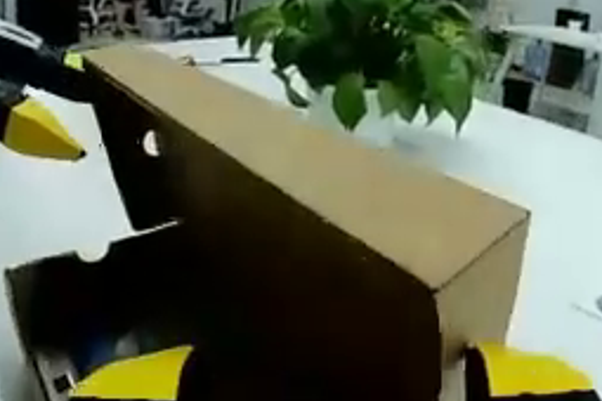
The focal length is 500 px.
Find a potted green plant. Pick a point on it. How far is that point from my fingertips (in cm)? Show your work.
Where the fingertips would meet: pixel (372, 338), depth ≈ 12.8 cm
Potted green plant: pixel (383, 43), depth ≈ 66.0 cm
Ahead = object depth - fingertip depth = 66.0 - 12.8 = 53.2 cm
Right of the fingertips ≈ 6.0 cm
Down from the fingertips ≈ -17.9 cm
Straight-line distance = sqrt(ahead^2 + right^2 + down^2) = sqrt(53.2^2 + 6.0^2 + (-17.9)^2) = 56.5 cm
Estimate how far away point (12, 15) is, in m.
1.771
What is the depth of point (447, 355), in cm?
10.1
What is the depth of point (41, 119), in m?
0.230
